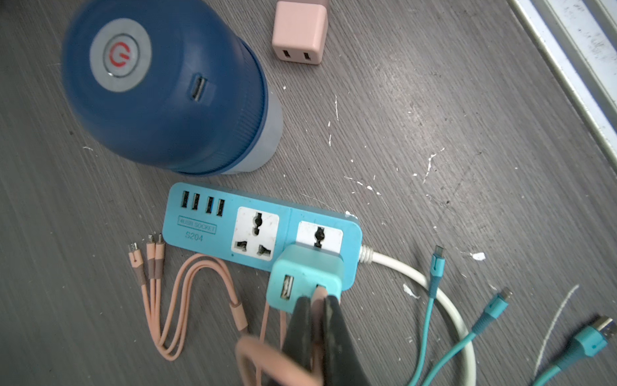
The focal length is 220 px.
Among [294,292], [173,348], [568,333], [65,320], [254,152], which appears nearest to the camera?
[294,292]

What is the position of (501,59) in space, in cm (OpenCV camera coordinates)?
(15.4, -10.0, 17.0)

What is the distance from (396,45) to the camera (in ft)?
0.596

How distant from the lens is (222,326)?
0.208 meters

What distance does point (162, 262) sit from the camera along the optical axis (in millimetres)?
212

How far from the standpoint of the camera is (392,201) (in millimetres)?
183

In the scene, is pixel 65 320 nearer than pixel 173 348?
No

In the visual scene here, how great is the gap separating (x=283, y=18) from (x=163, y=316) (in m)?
0.268

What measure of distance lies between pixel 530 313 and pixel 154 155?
26.7 centimetres

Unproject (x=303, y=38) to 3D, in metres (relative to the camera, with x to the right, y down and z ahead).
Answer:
(-0.003, -0.112, 0.168)

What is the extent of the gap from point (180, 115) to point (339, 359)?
10.0 centimetres

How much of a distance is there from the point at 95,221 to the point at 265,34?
9.40 inches

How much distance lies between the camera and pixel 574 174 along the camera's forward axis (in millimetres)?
163

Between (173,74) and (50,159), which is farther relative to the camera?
(50,159)

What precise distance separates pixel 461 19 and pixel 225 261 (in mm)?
280

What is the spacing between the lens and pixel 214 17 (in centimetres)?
10.0

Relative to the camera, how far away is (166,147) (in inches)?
3.85

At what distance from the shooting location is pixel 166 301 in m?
0.218

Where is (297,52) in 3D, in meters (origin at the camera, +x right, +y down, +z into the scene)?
(-0.008, -0.107, 0.176)

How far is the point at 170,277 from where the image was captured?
0.217 meters

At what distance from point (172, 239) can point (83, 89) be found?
115mm

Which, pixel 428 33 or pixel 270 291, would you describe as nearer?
pixel 270 291

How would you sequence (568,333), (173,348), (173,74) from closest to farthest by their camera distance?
(173,74), (568,333), (173,348)
